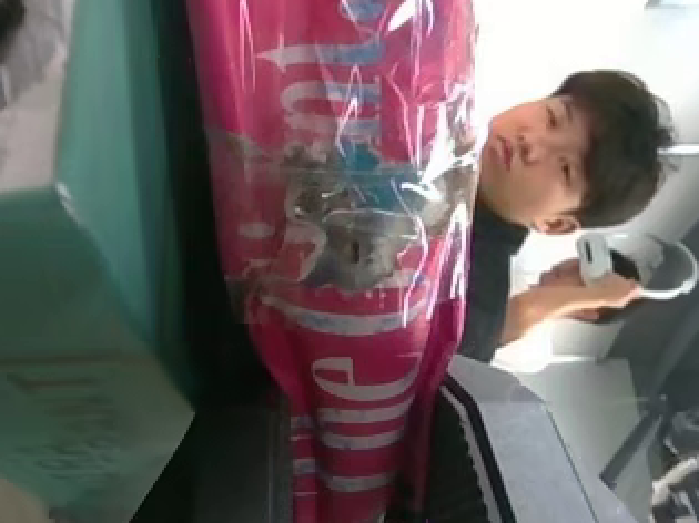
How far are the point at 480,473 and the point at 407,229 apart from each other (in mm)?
22

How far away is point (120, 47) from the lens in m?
0.07

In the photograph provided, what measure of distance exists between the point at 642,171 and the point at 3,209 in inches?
41.95

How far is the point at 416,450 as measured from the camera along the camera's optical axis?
0.296 feet

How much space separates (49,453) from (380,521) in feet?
0.16

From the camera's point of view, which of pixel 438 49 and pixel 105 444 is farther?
pixel 105 444

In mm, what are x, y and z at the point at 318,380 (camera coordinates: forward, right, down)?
(84, -3, 11)

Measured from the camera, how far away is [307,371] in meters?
0.08

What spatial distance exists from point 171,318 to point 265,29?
28mm

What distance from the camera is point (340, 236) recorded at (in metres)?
0.08

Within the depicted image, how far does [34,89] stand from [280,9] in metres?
0.02

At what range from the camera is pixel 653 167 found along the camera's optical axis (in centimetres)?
105.6

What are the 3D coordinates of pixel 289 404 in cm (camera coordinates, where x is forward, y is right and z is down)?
(8.5, -0.6, 1.4)

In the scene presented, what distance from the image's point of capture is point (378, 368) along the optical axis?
0.272 ft

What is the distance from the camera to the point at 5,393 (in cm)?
9.0

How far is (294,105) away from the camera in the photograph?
75 millimetres

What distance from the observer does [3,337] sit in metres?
0.07

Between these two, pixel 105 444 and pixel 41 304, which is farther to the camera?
pixel 105 444

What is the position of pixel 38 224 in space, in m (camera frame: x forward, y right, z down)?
(0.059, -0.021, -0.003)
